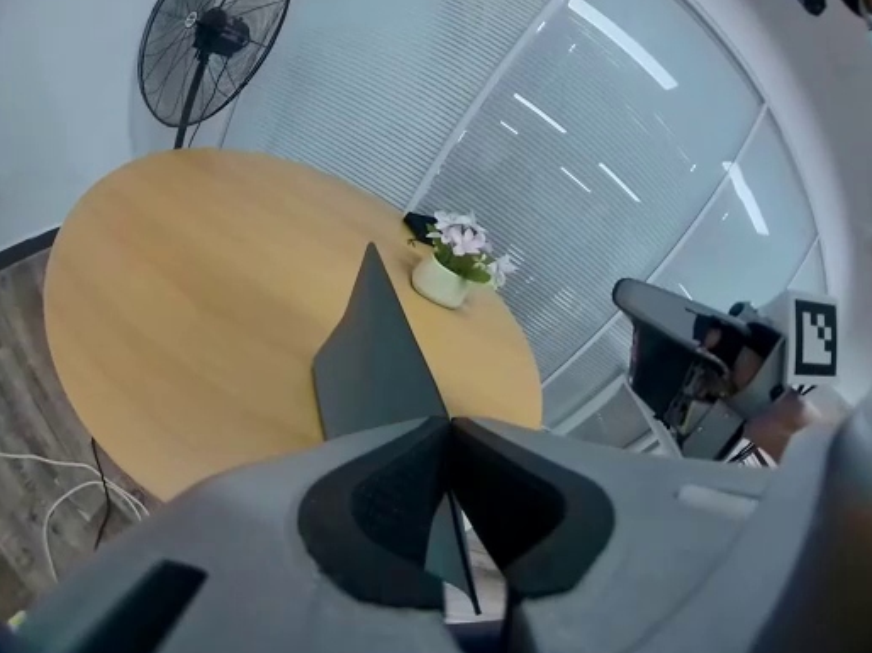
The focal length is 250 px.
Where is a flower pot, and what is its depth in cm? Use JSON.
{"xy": [433, 279], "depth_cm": 51.7}
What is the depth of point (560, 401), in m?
1.407
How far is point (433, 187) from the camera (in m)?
1.007
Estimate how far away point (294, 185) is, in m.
0.588
